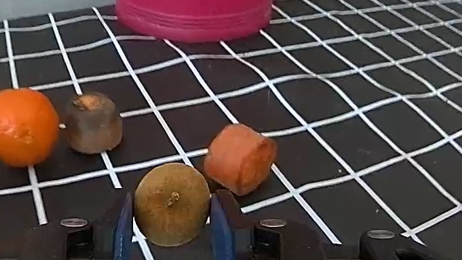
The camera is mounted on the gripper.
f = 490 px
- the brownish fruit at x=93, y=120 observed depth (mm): 248
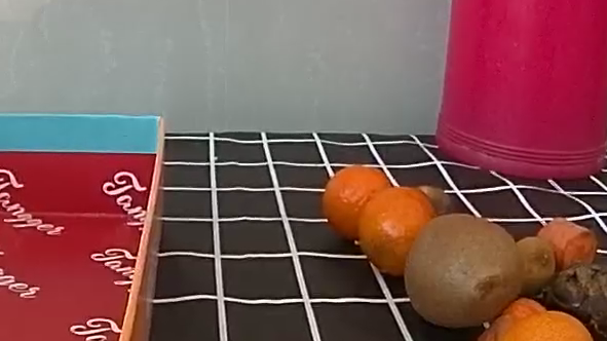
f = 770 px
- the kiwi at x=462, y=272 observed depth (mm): 295
